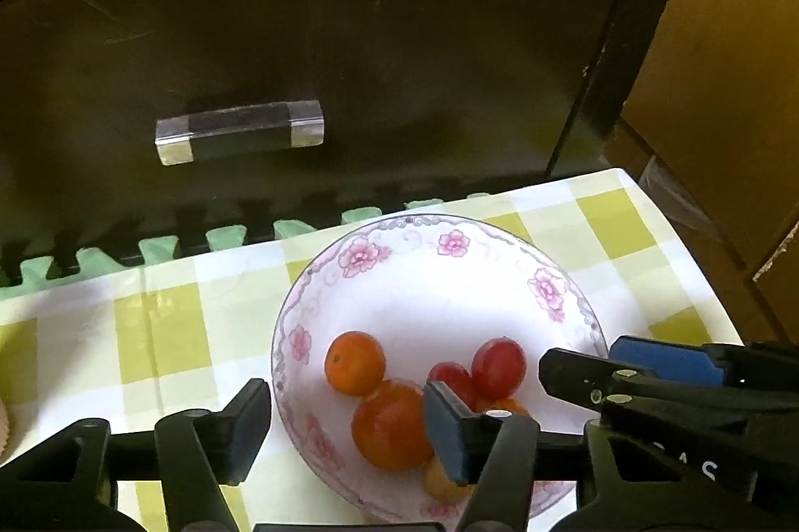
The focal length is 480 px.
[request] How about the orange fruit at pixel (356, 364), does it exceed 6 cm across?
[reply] no
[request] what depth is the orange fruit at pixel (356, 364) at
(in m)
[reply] 0.236 m
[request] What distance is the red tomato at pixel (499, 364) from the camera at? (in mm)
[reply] 237 mm
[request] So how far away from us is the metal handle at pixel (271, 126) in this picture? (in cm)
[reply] 24.0 cm
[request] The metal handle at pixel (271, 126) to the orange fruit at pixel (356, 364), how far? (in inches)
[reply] 5.1 in
